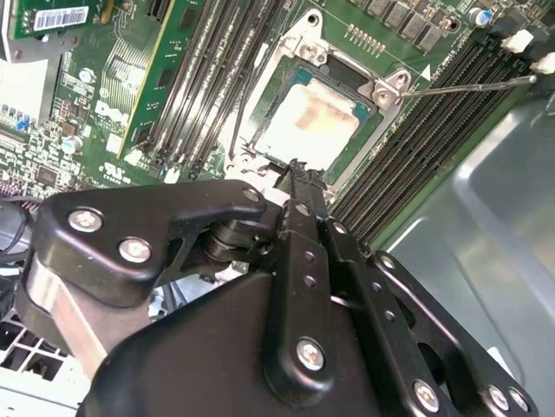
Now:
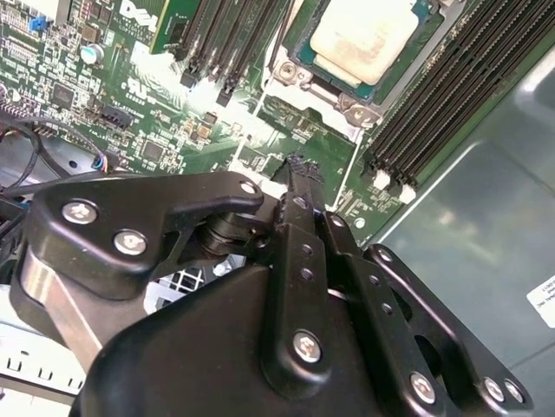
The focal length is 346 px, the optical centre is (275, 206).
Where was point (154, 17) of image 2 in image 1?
[126, 115]
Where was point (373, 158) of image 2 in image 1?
hidden
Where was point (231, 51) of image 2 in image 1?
[194, 143]
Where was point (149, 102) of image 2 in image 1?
[124, 182]
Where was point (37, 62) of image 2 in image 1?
[24, 149]
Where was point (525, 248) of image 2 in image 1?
hidden
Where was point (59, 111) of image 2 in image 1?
[44, 188]
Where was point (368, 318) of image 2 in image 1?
on the gripper
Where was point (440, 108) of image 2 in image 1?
[388, 187]
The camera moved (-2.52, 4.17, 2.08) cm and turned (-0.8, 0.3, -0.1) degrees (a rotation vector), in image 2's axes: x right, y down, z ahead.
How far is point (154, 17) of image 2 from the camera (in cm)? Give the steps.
Match in image 1: (126, 115)
Lens distortion: small
Corrected for the turn = (126, 115) rotated by (0.8, -0.3, 0.1) degrees = (123, 109)
Shift in y = 109 − 17 = 92 px
Pixels from centre = 109 − 206 = -97 px
Depth = (focal length × move down − pixels from centre × move ahead) / shift = (346 × 4.17 − (-97) × 2.08) / 92 = (1442.82 − (-201.76)) / 92 = 1644.58 / 92 = 17.9 cm
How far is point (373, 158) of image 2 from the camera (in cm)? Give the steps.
Match in image 1: hidden, so can't triangulate
Depth by eye ≈ 20.5 cm
